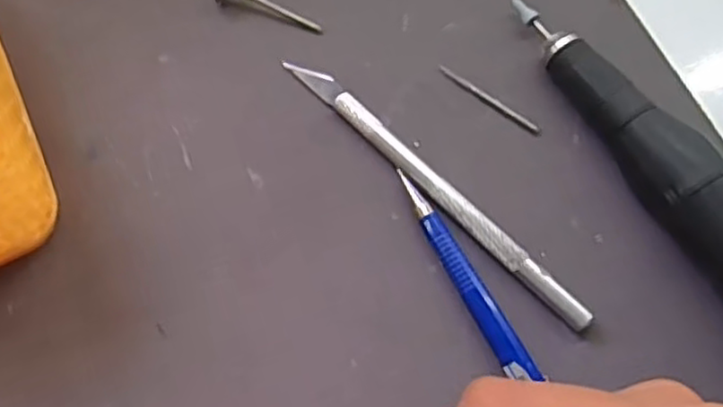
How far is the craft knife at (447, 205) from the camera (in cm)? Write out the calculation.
Opposite edges: (302, 68), (589, 326)
Real span across the view: about 13.6 cm
Span in the image = sqrt((589 - 302)^2 + (326 - 68)^2) = 386 px
Focal length: about 690 px
Depth = focal length * real span / span in the image = 690 * 13.6 / 386 = 24.3 cm
